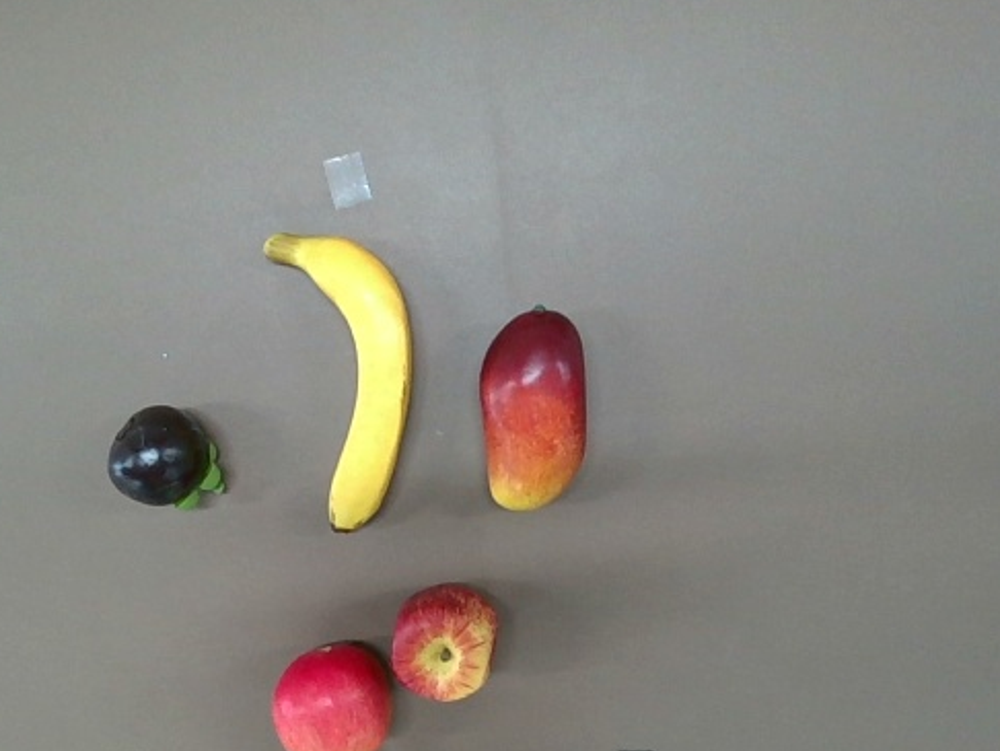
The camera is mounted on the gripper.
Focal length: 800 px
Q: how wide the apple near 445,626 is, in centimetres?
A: Probably around 6.1 cm.
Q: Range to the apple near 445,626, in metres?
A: About 0.481 m.
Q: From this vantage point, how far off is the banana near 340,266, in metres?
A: I'd estimate 0.475 m.
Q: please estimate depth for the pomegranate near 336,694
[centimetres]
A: Roughly 49.1 cm from the viewpoint.
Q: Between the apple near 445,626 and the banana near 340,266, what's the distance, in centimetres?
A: About 22.5 cm, straight-line.
